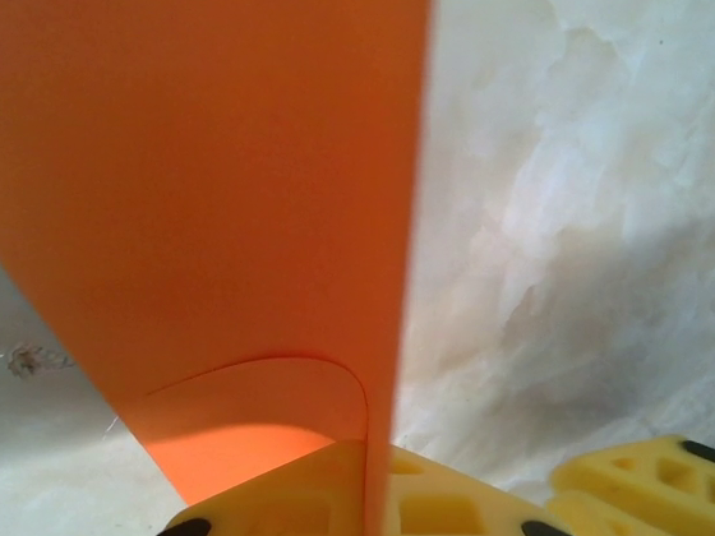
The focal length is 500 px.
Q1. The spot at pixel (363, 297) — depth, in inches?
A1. I'd say 4.2 in.

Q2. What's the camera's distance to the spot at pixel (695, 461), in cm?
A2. I'd say 12.1 cm.

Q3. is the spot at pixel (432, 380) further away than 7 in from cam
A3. No

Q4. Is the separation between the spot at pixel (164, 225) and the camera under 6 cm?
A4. No

